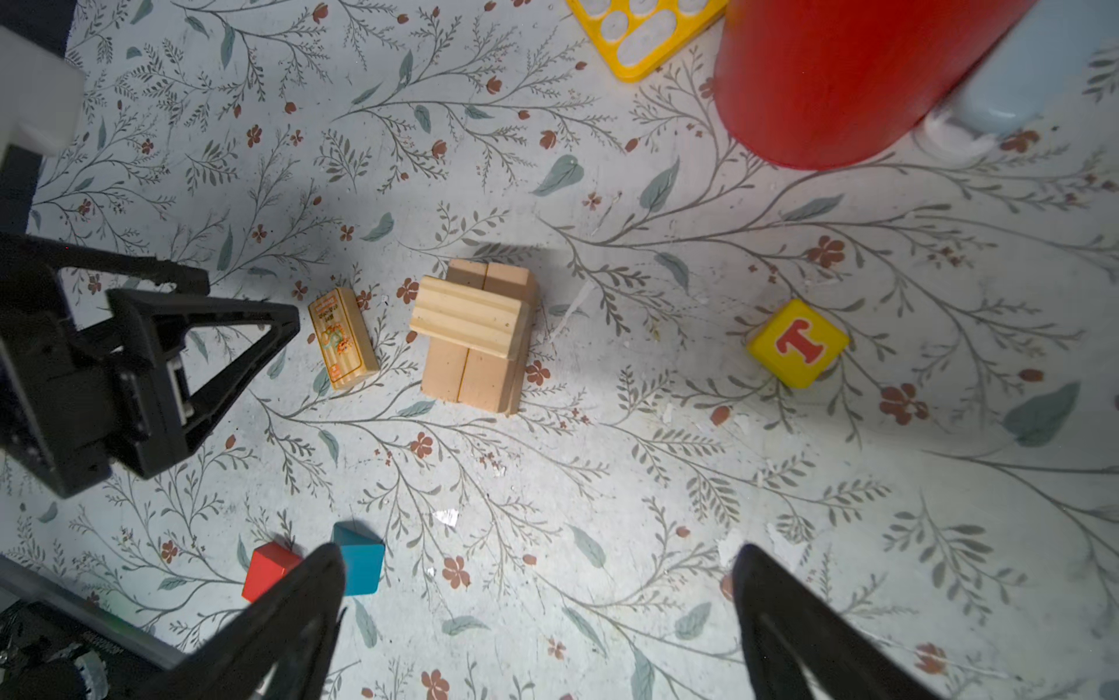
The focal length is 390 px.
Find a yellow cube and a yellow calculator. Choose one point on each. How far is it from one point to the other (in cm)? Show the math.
Yellow cube: pixel (798, 343), depth ≈ 18.1 cm
Yellow calculator: pixel (635, 30), depth ≈ 22.6 cm
Difference across the image ≈ 18.1 cm
Depth difference = 22.6 − 18.1 = 4.5 cm
Total distance = √(difference across the image² + depth difference²) = √(18.1² + 4.5²) = 18.7 cm
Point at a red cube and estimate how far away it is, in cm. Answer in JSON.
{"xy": [270, 564], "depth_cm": 25.8}
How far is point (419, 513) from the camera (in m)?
0.248
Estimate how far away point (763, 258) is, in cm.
20.7
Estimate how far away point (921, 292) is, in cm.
18.6
